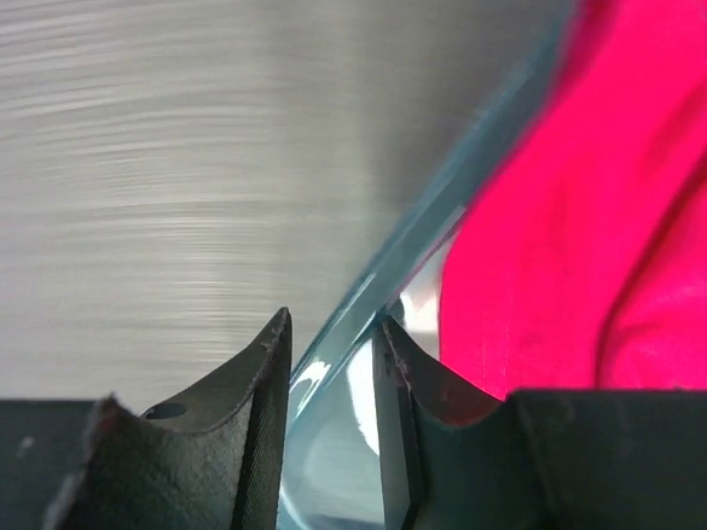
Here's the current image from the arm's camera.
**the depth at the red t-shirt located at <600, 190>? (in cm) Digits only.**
17.1

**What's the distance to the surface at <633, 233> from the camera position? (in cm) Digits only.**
17.6

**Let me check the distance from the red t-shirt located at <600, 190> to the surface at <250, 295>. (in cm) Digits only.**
15.7

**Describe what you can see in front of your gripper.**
Two dark gripper fingers reach up from the bottom of the view, on either side of the rim of a clear, glossy container. Bright pinkish-red fabric lies on the right, by the container's rim. On the left is a greyish, streaky surface that looks blurred.

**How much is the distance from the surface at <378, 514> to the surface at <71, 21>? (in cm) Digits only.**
31.4

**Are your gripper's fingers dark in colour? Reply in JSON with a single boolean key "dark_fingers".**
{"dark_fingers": true}

